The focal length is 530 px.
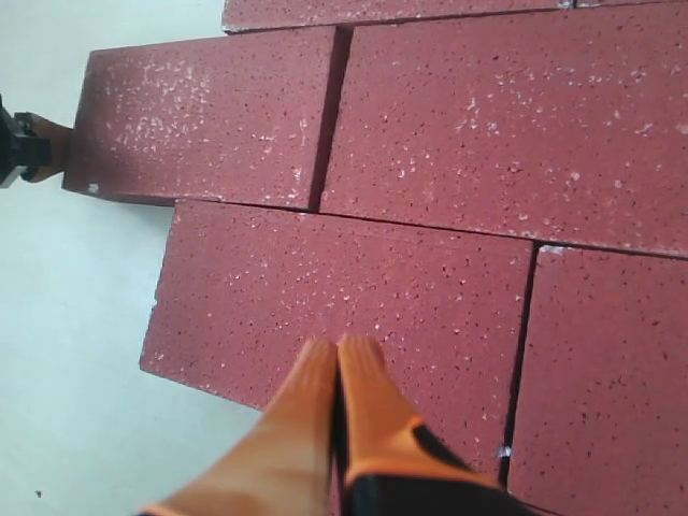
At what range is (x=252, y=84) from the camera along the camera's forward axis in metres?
0.36

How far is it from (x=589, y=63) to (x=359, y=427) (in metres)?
0.25

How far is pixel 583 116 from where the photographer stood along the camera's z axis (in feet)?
0.85

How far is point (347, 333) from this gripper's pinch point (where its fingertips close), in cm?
17.9

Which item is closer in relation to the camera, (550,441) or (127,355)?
(550,441)

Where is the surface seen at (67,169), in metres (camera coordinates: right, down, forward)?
(-0.228, -0.056, 0.443)

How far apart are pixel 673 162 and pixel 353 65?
0.18m

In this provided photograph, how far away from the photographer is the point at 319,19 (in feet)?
1.13

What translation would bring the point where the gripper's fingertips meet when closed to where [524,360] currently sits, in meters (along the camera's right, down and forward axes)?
(0.087, 0.027, 0.134)

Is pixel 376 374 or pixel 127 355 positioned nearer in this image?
pixel 376 374

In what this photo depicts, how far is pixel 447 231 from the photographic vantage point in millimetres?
280

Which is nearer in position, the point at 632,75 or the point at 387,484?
the point at 387,484

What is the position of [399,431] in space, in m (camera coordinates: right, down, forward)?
(0.008, 0.029, 0.079)

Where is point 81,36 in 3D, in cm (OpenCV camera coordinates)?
(-26.2, -20.1, 53.7)

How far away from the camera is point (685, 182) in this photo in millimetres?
236

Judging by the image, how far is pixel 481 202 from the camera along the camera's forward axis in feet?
0.91

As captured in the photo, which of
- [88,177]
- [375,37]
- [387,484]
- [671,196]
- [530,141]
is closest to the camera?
[387,484]

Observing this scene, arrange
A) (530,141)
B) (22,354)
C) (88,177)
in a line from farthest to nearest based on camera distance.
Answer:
(22,354), (88,177), (530,141)

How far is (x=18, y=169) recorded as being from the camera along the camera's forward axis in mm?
417

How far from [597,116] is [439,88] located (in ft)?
0.28

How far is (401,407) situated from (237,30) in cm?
34.9

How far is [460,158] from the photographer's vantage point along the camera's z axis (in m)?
0.29

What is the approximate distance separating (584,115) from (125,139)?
32.5cm

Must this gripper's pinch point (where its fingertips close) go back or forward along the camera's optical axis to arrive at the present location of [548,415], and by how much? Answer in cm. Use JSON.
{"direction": "forward", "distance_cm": 12.5}

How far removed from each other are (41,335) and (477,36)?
45.6 centimetres

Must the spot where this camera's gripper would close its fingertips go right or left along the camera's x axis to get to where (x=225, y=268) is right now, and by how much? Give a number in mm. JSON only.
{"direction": "left", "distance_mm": 76}

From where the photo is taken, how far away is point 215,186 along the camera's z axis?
0.36 meters
